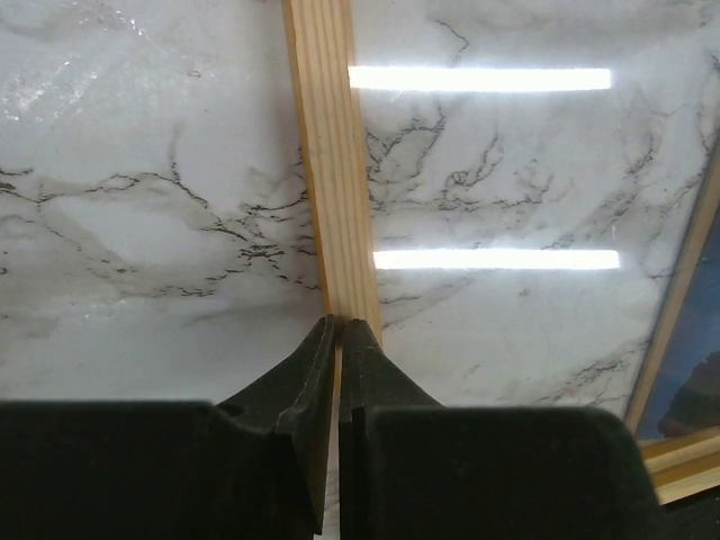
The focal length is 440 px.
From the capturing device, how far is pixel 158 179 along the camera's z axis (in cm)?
14.1

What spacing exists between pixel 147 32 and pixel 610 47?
16.8 cm

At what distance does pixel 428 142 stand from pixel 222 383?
120mm

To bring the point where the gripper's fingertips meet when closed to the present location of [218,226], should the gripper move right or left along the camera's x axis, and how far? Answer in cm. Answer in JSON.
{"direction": "left", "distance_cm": 4.3}

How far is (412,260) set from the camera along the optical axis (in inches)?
6.91

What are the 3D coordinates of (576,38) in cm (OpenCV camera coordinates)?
(8.2, -9.1, 16.7)

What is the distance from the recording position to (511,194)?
0.18 metres

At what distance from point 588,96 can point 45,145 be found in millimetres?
194

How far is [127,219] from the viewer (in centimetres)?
14.2

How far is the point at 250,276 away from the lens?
0.16 meters

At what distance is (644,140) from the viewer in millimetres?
190

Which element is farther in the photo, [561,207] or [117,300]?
[561,207]

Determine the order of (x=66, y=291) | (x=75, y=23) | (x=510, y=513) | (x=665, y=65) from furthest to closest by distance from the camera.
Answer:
(x=665, y=65) → (x=66, y=291) → (x=75, y=23) → (x=510, y=513)

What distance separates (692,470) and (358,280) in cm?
24.6

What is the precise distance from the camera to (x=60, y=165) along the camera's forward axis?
13.3 centimetres

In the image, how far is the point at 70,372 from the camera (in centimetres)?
15.2

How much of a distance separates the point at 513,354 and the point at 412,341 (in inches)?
2.11

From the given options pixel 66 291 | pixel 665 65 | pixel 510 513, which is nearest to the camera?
pixel 510 513

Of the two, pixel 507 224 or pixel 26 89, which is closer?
pixel 26 89

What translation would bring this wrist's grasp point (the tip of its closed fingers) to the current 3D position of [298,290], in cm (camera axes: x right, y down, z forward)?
(-1.8, -1.3, 1.7)

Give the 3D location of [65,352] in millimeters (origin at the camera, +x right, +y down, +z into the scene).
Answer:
(-102, 26, 149)

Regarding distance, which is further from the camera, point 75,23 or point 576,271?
point 576,271

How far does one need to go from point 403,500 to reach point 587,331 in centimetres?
21.4

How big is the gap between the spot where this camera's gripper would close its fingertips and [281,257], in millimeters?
36

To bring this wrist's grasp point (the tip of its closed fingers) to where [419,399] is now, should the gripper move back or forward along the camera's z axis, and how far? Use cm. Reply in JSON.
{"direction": "back", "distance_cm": 6.9}

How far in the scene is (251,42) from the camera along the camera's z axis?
13.7cm

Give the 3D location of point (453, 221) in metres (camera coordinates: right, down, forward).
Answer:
(0.036, -0.022, 0.176)
